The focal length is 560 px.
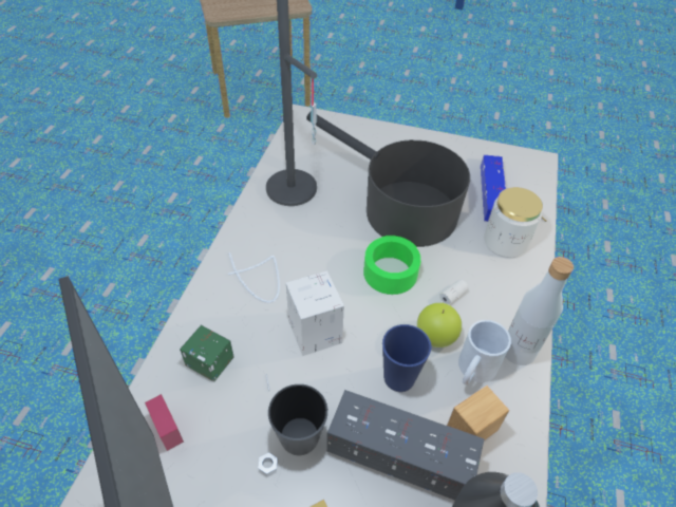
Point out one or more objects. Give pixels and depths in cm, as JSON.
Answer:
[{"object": "cup", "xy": [405, 352], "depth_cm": 92.0}, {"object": "block", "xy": [480, 414], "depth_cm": 81.4}, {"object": "box", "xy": [315, 313], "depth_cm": 87.6}, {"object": "bottle", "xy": [538, 314], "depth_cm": 84.8}]

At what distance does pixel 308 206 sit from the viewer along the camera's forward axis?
119.1 cm

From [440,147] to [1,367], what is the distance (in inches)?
57.83

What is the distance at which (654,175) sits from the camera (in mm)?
2380

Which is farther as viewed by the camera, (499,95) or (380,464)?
(499,95)

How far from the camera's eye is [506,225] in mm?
1050

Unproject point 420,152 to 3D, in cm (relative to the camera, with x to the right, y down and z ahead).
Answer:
(17.5, -21.3, 118.4)

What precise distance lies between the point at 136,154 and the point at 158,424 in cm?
180.2

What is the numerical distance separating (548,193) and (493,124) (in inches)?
57.24

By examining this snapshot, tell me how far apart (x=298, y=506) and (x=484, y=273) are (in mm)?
548

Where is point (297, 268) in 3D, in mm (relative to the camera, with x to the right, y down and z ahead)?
(-78, 29, 1079)

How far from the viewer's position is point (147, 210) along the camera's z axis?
2166mm

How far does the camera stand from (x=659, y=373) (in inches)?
69.18

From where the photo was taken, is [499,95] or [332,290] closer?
[332,290]

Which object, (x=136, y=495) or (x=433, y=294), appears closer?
(x=136, y=495)

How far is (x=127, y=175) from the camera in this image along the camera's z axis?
229.3 cm

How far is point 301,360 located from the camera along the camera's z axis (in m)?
0.948

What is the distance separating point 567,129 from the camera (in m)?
2.579
